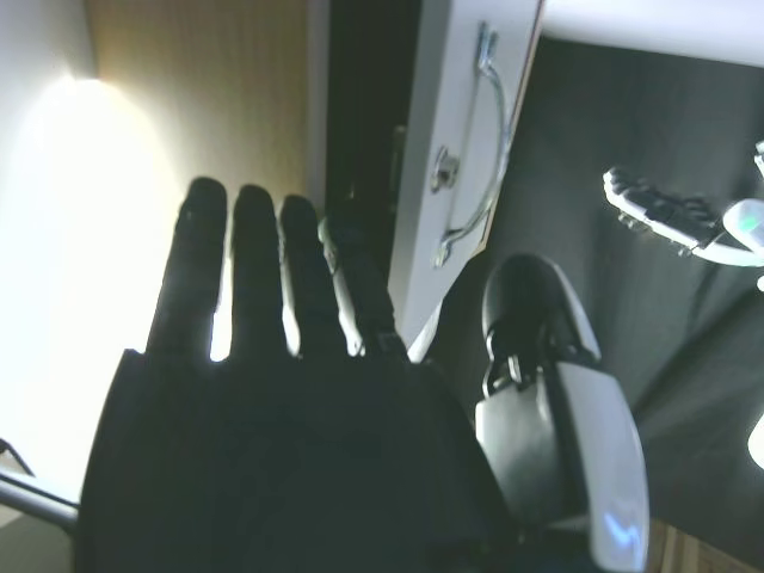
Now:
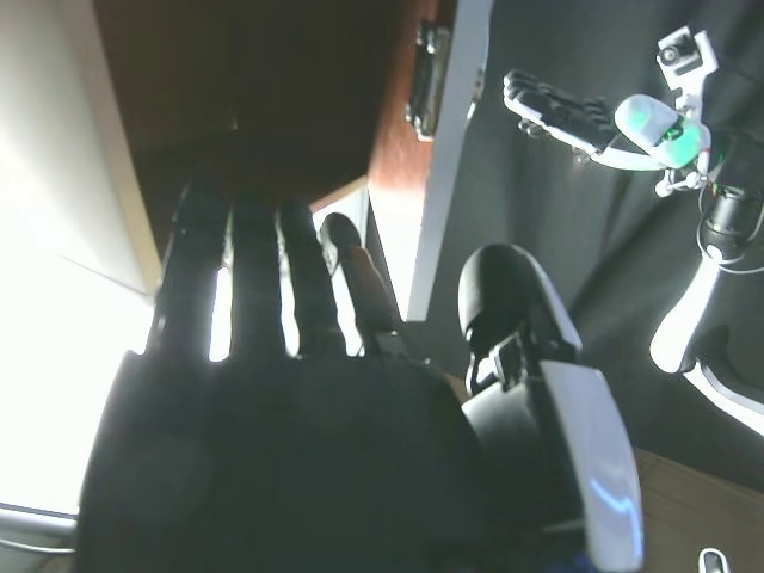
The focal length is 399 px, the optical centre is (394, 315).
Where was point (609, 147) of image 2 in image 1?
[712, 243]
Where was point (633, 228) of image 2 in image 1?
[723, 311]
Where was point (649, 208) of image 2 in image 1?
[742, 292]
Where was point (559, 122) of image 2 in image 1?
[663, 218]
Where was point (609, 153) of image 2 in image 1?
[712, 249]
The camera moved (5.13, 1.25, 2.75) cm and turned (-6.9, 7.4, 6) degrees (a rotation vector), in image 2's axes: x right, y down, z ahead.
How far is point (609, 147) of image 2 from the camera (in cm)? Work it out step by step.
Same point in image 1: (712, 243)
Lens distortion: too large to triangulate
Depth ≈ 41.4 cm
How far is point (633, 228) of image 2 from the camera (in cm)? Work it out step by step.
Same point in image 1: (723, 311)
Lens distortion: too large to triangulate
Depth ≈ 92.0 cm
